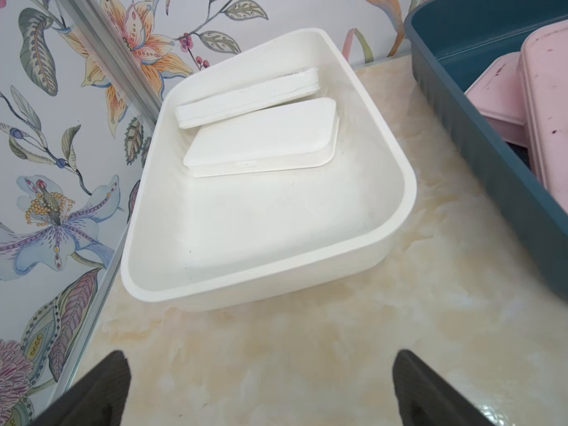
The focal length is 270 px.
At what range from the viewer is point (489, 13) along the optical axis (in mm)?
344

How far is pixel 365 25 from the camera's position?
16.73 inches

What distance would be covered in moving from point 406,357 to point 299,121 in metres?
0.275

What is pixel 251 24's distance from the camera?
42.4cm

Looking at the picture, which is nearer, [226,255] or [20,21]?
[226,255]

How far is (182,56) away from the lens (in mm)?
461

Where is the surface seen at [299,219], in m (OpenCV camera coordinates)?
(0.015, 0.006, 0.290)

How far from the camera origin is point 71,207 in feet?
1.176

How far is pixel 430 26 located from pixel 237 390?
0.421m

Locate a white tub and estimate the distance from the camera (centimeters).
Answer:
[255, 235], 29.2 centimeters

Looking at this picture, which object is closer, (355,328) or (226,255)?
(355,328)

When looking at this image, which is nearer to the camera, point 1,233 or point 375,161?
point 375,161

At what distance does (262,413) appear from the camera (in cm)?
20.3

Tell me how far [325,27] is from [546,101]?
30.8 centimetres

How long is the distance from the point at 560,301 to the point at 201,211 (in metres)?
0.320

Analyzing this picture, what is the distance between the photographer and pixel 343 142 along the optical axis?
0.333 metres

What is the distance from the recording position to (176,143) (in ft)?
1.226

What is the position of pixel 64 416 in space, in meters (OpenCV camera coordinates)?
(-0.053, 0.046, 0.062)
